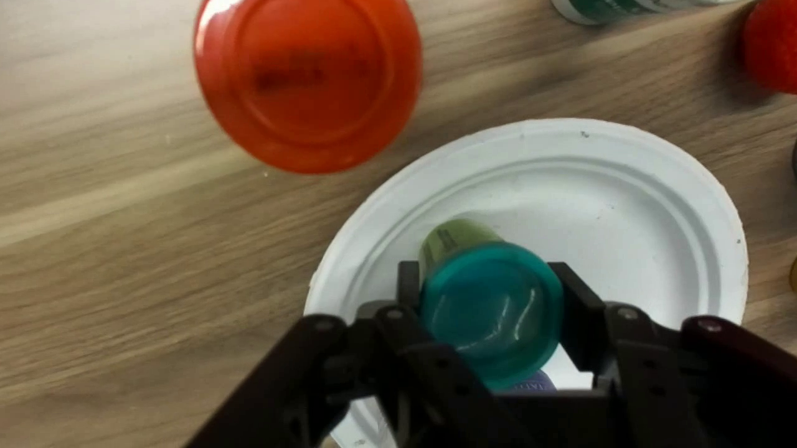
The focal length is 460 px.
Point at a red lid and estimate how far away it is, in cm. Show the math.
Location: (308, 81)
Opposite edges: (200, 87), (419, 87)
Apparent size = 419 - 200 = 219 px
Actual size: about 4.3 cm
Depth = focal length * actual size / apparent size = 460 * 4.3 / 219 = 9.0 cm
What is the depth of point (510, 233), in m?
0.221
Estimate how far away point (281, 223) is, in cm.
20.9
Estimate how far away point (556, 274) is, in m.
0.154
